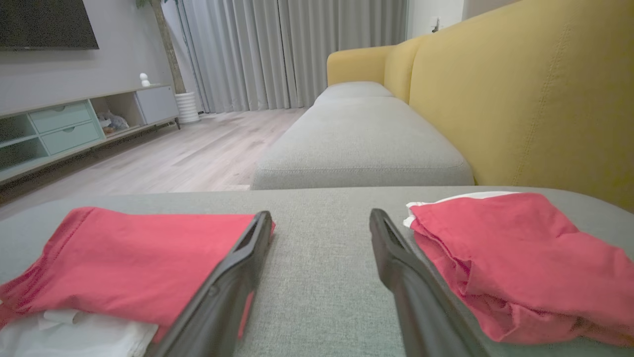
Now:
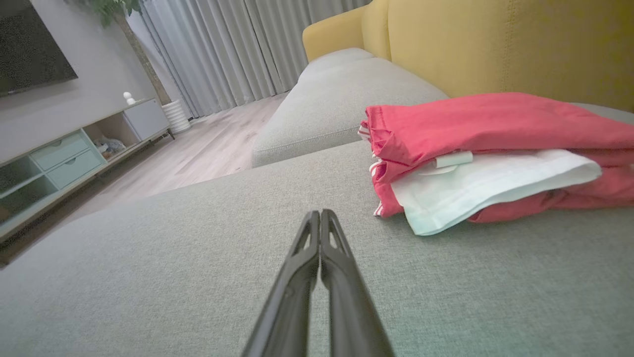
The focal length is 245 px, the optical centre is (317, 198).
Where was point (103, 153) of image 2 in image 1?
[104, 128]
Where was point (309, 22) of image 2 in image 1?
[336, 46]
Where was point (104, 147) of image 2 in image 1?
[107, 122]
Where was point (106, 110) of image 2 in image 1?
[118, 86]
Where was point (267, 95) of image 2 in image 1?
[281, 106]
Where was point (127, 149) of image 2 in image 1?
[130, 129]
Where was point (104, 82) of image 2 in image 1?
[123, 58]
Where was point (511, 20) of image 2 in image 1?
[542, 101]
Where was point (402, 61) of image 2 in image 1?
[420, 107]
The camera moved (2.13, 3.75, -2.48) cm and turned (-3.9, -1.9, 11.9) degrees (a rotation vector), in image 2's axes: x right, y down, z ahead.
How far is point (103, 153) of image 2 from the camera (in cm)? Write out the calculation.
In image 1: (104, 128)
Lens distortion: small
Without the rotation = (104, 128) rotated by (3.9, 1.9, -11.9) degrees = (103, 156)
Parallax in y = 156 − 153 = 3 px, too small to triangulate
Depth ≈ 215.0 cm
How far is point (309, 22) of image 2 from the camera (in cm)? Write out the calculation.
In image 1: (336, 46)
Lens distortion: small
Without the rotation = (336, 46) rotated by (3.9, 1.9, -11.9) degrees = (310, 20)
Parallax in y = 20 − 22 = -2 px, too small to triangulate
Depth ≈ 306.8 cm
